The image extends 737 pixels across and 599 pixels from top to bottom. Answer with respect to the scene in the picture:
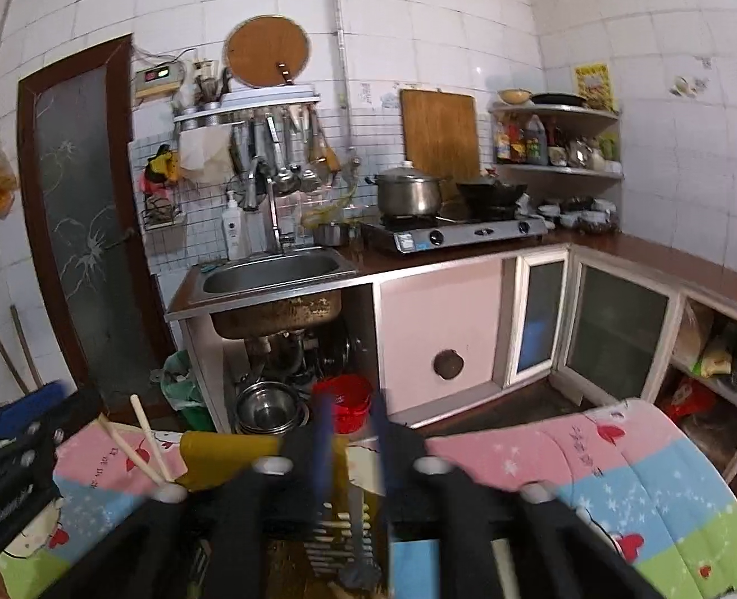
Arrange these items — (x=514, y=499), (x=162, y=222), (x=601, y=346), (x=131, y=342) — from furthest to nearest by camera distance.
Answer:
1. (x=131, y=342)
2. (x=601, y=346)
3. (x=162, y=222)
4. (x=514, y=499)

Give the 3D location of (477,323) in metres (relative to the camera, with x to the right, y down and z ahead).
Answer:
(0.430, 0.092, 1.315)

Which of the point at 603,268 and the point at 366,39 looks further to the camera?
the point at 366,39

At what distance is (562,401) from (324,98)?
1.76 meters

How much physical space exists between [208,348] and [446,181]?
1186mm

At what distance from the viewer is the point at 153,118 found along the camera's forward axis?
1081mm

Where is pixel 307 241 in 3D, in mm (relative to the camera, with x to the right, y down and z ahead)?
(-257, -247, 1441)

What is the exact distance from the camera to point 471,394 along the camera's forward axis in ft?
4.65

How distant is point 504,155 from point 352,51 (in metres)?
0.93

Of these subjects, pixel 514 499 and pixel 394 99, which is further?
pixel 394 99

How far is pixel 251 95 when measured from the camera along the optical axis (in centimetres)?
116.6

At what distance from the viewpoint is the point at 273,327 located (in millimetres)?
1035

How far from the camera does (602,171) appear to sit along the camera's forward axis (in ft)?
4.46

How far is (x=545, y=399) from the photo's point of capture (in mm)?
1464

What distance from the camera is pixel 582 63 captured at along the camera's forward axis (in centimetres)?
135.2

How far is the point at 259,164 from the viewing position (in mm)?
1232

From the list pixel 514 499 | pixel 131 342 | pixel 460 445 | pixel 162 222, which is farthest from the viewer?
pixel 131 342

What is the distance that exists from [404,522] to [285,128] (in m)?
1.45

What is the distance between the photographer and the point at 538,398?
148.0cm

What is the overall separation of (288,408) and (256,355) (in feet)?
1.39

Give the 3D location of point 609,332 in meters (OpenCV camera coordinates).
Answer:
(1.003, 0.130, 1.182)

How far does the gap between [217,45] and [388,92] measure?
2.622 feet
